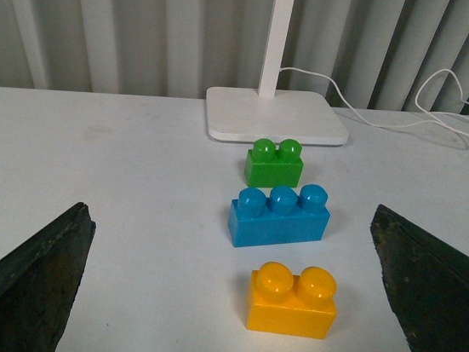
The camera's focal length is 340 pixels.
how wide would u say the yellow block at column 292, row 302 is Around 0.066 m
